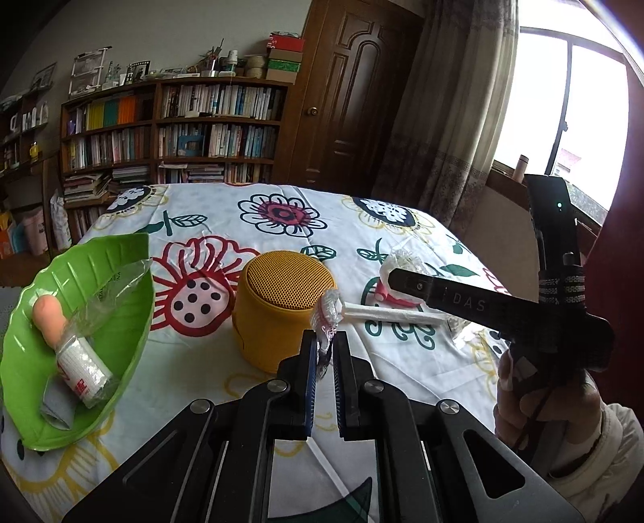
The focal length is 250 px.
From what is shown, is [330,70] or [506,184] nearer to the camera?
[506,184]

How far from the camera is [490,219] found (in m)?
1.141

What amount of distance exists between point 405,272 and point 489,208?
1343 millimetres

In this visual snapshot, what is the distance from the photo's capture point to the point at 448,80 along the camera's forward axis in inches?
41.39

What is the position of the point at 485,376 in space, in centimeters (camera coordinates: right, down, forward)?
(19.3, 12.3, 22.9)

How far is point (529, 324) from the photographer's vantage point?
0.086 metres

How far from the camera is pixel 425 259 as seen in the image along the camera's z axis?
1.349 feet

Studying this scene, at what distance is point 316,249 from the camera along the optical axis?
0.347 metres

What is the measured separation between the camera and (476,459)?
4.6cm

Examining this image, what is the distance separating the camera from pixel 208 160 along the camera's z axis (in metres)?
1.280

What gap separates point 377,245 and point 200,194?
33.9 centimetres

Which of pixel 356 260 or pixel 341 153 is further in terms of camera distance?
pixel 341 153

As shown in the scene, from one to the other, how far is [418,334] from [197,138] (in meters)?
1.550

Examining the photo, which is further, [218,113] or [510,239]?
[218,113]

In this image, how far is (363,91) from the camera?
1.448 metres

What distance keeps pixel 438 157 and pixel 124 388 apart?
166.8cm

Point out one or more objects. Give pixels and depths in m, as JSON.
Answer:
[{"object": "yellow speaker", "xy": [284, 308], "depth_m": 0.143}]

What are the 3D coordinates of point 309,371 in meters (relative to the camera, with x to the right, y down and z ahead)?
(-0.005, 0.037, 0.089)
